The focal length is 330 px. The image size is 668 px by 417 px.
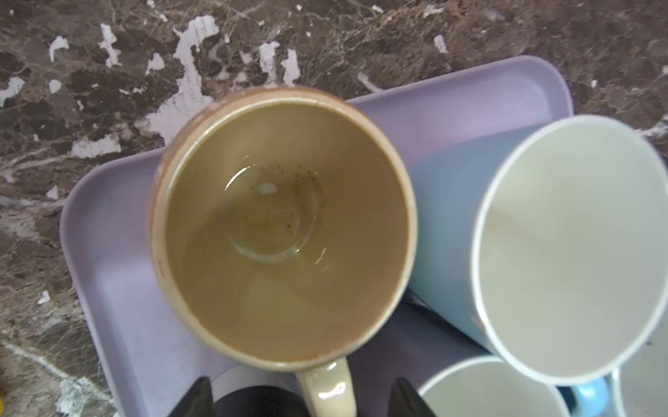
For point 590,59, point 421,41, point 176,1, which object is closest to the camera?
point 176,1

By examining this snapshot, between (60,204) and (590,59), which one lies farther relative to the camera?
(590,59)

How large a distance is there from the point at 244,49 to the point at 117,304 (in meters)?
0.148

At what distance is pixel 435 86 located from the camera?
8.22 inches

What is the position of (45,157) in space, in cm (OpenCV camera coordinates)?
(-15.0, -2.5, 15.3)

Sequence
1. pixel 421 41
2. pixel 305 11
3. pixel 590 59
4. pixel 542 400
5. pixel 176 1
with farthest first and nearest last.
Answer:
pixel 590 59, pixel 421 41, pixel 305 11, pixel 176 1, pixel 542 400

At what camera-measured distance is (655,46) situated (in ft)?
0.870

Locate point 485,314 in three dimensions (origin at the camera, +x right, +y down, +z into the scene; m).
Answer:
(0.046, 0.031, 0.107)

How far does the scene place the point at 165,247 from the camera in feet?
0.291

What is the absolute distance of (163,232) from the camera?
0.088 m

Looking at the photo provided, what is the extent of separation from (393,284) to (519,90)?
179 millimetres

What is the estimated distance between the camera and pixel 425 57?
0.212 metres

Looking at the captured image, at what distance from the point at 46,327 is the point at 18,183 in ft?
0.238

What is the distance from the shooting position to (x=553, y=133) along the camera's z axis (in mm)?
113

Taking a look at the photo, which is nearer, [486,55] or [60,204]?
[60,204]

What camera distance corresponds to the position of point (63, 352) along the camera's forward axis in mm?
161

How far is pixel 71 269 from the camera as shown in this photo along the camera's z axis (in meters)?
0.147

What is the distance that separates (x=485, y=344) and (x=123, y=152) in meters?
0.185

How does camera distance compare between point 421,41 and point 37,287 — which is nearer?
point 37,287

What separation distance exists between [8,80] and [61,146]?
38mm

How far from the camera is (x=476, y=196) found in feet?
0.349

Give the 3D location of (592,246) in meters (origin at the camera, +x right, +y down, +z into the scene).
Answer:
(0.105, 0.015, 0.146)
